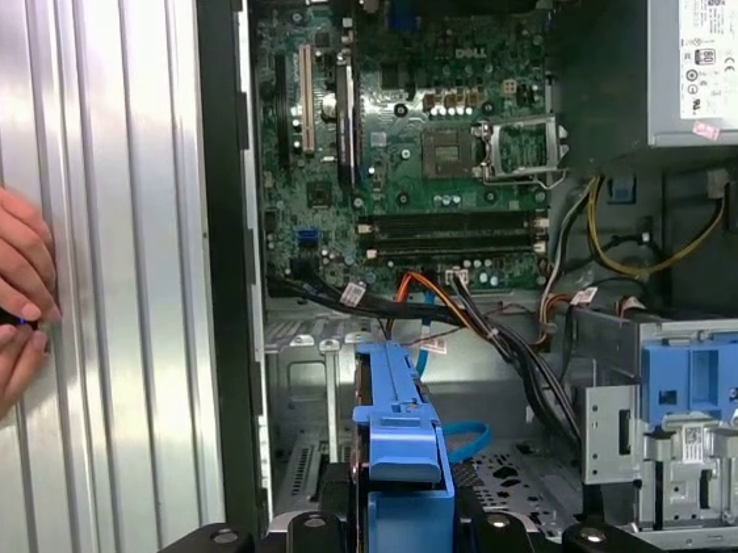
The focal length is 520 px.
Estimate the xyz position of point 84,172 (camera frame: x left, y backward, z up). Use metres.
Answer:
(0.252, -0.458, 0.092)

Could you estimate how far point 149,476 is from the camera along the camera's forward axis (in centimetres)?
47.1

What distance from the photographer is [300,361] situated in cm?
46.5

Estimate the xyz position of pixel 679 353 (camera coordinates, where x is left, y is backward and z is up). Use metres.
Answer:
(-0.182, -0.305, -0.046)

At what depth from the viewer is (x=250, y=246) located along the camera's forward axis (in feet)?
0.971

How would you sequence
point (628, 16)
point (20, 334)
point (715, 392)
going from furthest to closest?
1. point (20, 334)
2. point (628, 16)
3. point (715, 392)

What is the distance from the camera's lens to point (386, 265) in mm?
444

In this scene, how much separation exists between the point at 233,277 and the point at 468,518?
0.671 feet

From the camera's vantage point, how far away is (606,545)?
10.5 cm

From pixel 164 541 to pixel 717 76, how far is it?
22.20 inches

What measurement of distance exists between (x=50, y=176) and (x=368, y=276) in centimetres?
29.6

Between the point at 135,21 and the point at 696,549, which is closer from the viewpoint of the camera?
the point at 696,549

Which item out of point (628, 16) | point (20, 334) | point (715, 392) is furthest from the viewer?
point (20, 334)

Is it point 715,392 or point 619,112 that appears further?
point 619,112

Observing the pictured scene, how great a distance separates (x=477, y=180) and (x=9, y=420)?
47.3 centimetres

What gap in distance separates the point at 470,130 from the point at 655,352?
9.21 inches

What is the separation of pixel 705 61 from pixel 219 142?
0.940ft

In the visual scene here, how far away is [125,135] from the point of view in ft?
1.503

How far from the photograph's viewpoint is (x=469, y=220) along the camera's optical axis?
44.5 centimetres

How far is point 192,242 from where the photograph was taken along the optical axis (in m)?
0.464

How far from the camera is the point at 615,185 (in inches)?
18.18

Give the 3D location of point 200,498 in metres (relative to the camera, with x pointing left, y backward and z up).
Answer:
(0.157, -0.475, -0.206)

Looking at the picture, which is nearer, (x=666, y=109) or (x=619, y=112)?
(x=666, y=109)
